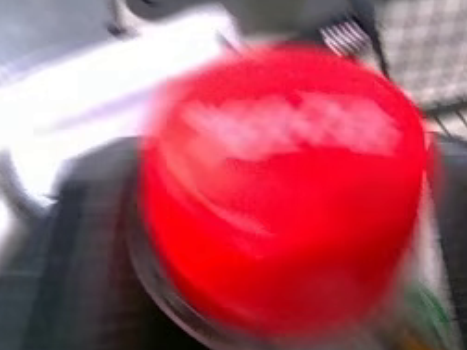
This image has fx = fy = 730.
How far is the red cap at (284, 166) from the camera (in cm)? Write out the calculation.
Real span ≈ 2.9 cm
Endpoints: (242, 330), (316, 48)
Span in pixels = √((316 - 242)² + (330 - 48)²) = 292 px
Distance = focal length · real span / span in pixels = 730 · 2.9 / 292 = 7.2 cm
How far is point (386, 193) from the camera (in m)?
0.07
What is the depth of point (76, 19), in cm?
18.6
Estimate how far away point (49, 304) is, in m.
0.07
